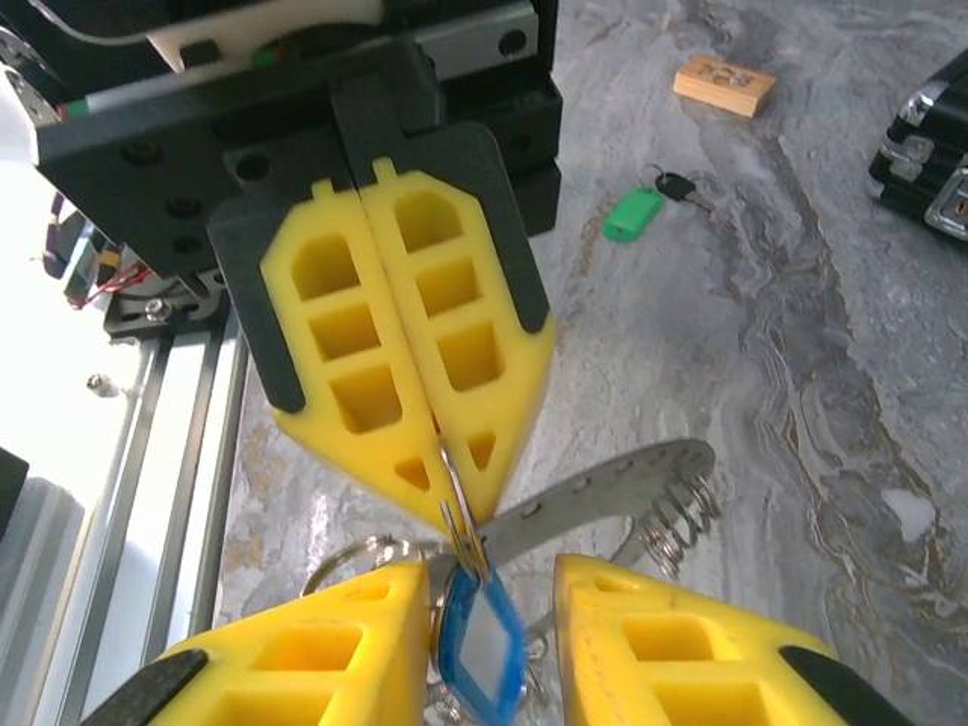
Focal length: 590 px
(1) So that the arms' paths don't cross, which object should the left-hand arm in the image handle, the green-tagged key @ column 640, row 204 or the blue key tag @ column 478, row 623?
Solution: The blue key tag
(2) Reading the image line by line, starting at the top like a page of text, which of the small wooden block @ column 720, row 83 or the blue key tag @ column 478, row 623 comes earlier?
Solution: The small wooden block
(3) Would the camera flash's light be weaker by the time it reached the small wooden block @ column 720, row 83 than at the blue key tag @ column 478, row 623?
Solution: Yes
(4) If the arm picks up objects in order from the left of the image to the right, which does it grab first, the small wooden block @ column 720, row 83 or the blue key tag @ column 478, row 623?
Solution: The blue key tag
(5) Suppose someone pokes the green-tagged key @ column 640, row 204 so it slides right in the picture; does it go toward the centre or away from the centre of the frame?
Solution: Away from the centre
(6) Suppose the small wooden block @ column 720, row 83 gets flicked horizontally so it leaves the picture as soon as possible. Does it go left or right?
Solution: Right
